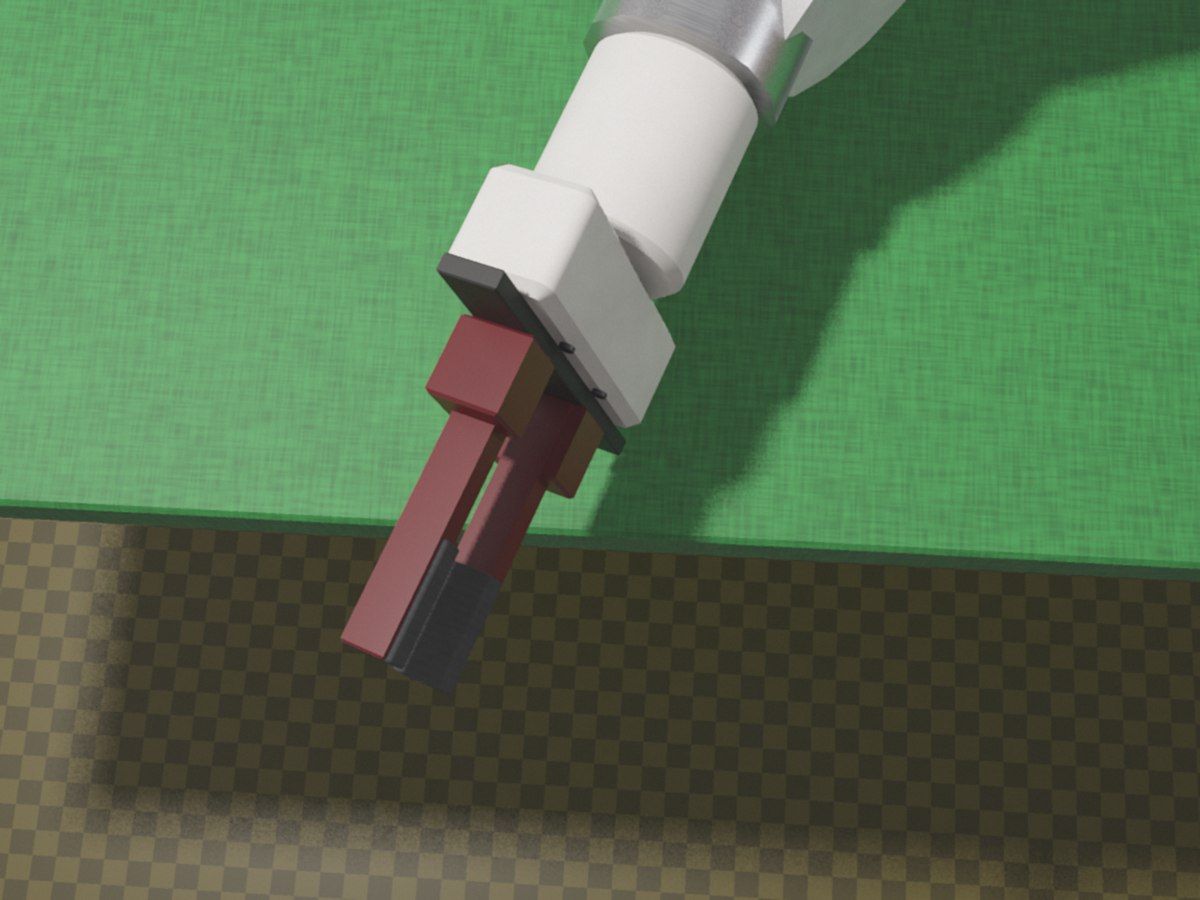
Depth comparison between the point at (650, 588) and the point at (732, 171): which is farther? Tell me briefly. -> The point at (650, 588).
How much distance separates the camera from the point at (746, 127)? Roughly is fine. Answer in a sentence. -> Its depth is about 44 centimeters.
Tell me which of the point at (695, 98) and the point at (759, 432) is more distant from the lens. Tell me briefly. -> Probably the point at (759, 432).
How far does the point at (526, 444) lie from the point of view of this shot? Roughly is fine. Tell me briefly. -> Roughly 44 centimeters from the viewpoint.
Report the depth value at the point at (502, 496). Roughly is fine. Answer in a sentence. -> It's 44 centimeters away.
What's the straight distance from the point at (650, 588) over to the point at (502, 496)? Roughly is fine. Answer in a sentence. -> The distance is about 102 centimeters.
